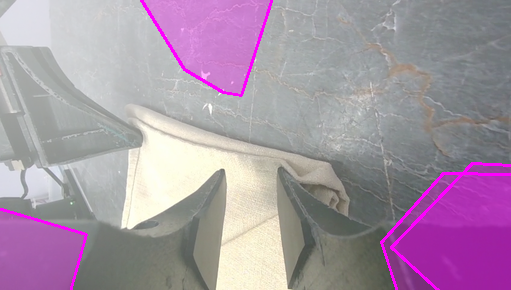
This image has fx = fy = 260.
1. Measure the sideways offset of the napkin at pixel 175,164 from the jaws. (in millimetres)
left 68
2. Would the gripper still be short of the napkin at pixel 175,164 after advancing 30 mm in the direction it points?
Yes
